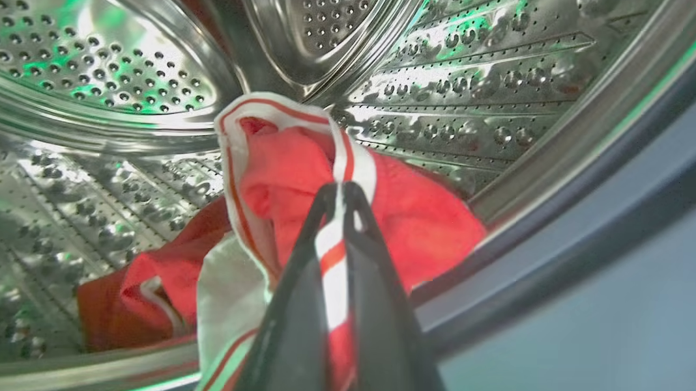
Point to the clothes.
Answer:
(147,293)

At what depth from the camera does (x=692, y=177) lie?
104mm

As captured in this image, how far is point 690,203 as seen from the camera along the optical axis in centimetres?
10.5

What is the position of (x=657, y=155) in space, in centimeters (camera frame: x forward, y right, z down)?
(11.1, 11.0, -1.4)

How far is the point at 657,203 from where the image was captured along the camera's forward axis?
0.112 metres

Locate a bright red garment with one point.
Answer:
(296, 168)

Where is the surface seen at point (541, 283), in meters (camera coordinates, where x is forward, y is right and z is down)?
(0.137, 0.081, 0.037)

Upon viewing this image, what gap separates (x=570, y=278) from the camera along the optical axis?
13.1cm

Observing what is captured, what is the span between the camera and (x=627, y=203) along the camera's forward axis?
0.381ft

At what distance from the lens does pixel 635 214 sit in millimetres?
116

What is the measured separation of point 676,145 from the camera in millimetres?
107

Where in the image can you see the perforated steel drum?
(96, 66)

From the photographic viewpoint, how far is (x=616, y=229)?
121mm
